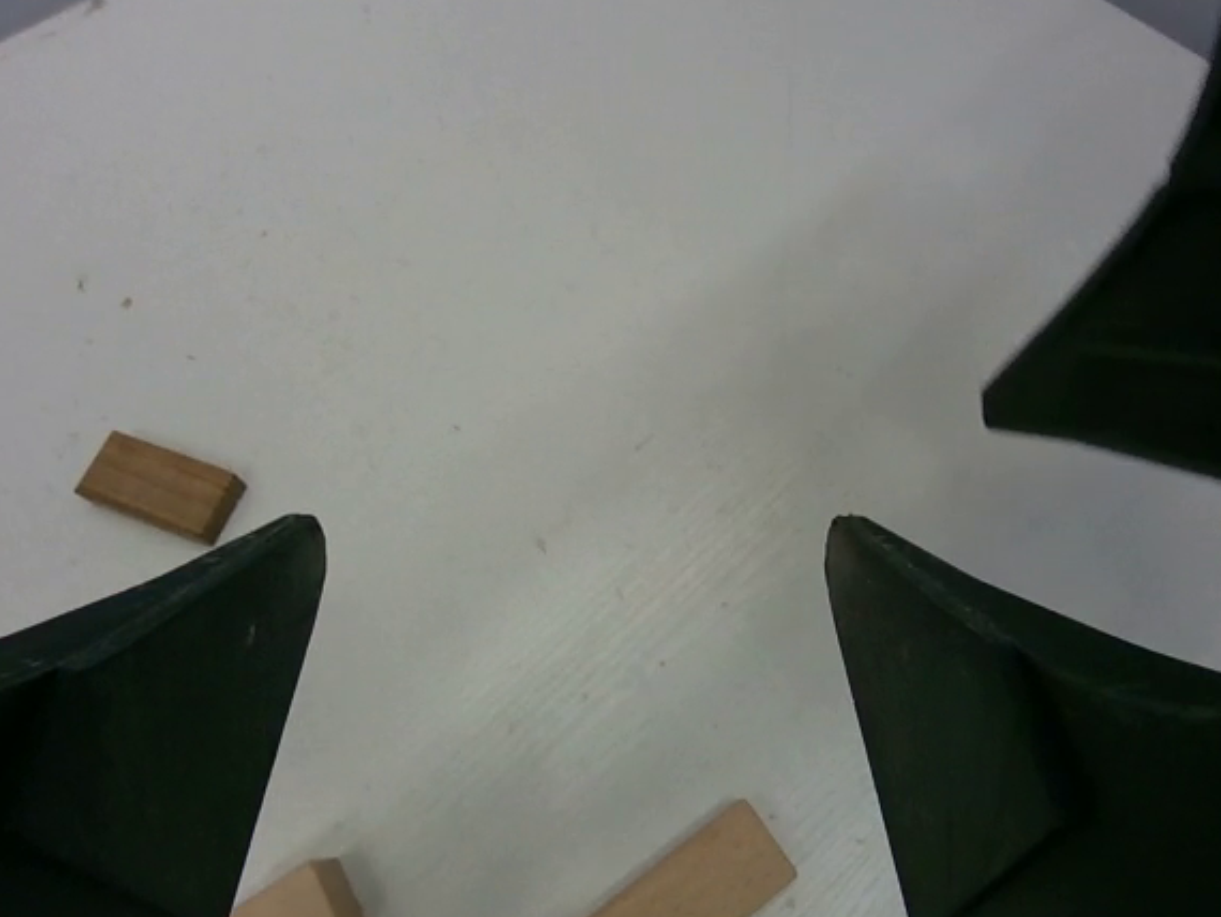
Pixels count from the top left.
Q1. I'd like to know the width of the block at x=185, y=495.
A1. 2.9 cm

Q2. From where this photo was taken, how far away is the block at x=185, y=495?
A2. 33.7 cm

